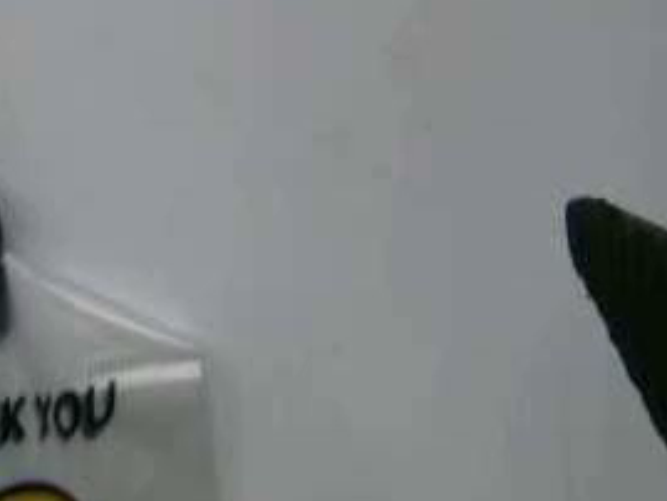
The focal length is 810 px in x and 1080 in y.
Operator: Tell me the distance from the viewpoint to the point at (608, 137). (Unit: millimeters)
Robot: Measured from the camera, the point at (608, 137) is 603 millimeters away.
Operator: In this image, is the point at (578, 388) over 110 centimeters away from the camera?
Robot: No
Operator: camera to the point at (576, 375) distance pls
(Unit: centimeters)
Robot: The camera is separated from the point at (576, 375) by 61.4 centimeters.
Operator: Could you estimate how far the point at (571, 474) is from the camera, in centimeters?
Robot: Measured from the camera, the point at (571, 474) is 62.0 centimeters away.
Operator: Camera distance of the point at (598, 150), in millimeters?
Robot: The z-distance from the camera to the point at (598, 150) is 603 millimeters.
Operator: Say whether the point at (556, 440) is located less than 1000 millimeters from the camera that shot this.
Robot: Yes
